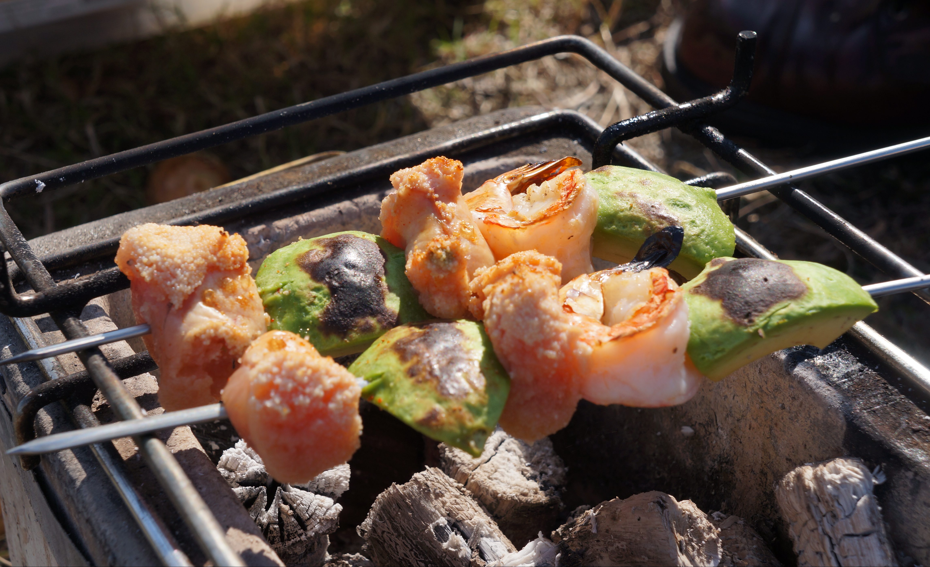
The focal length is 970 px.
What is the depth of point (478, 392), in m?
0.21
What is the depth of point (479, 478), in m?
0.29
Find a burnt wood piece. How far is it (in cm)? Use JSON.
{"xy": [512, 482], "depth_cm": 29.1}
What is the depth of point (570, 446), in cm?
32.5
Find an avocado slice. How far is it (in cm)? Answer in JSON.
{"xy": [767, 310], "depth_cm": 21.9}
